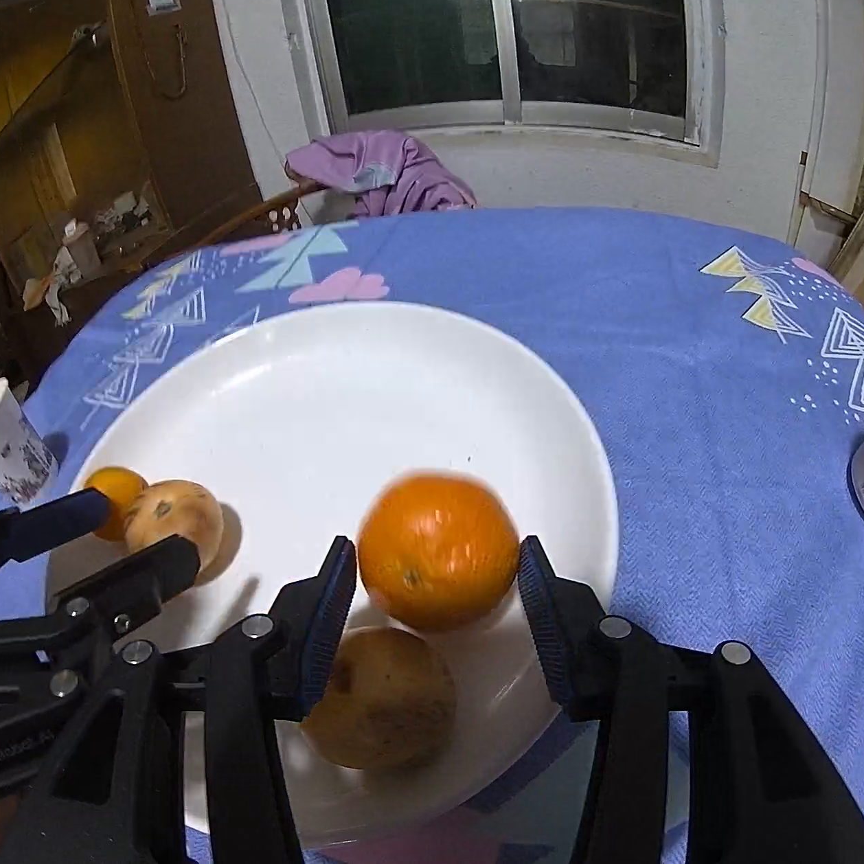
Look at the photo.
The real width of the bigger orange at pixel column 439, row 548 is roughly 4.6 cm.
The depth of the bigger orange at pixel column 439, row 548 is 10.5 cm.
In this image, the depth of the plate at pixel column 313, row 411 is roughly 21.6 cm.
